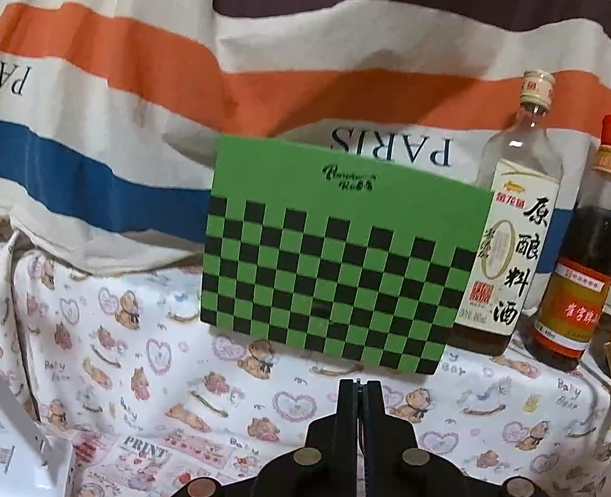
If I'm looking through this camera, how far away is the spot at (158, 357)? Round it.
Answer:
27 centimeters
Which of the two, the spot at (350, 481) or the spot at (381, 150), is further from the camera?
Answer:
the spot at (381, 150)
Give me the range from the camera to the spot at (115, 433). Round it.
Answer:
28 centimeters
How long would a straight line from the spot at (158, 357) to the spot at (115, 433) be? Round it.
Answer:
12 centimeters
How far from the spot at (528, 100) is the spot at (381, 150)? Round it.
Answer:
15 centimeters
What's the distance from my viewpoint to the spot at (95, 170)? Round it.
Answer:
28 centimeters
